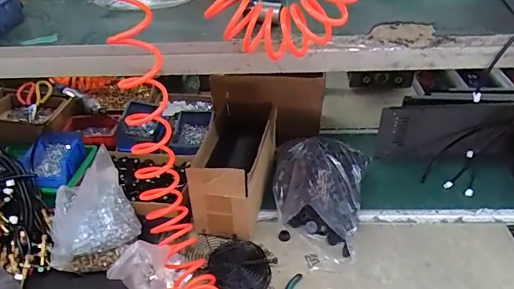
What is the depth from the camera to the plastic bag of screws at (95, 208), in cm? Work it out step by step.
Edge pixels: (101, 146), (100, 271)
True span parallel to the image plane ≈ 24.5 cm
Span in pixels = √((101 − 100)² + (271 − 146)²) = 125 px
Focal length ≈ 410 px
Distance = focal length × true span ÷ span in pixels = 410 × 24.5 ÷ 125 = 80.4 cm
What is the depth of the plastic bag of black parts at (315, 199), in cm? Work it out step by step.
Edge pixels: (324, 136), (324, 258)
True span parallel to the image plane ≈ 25.7 cm
Span in pixels = 258 − 136 = 122 px
Distance = focal length × true span ÷ span in pixels = 410 × 25.7 ÷ 122 = 86.4 cm
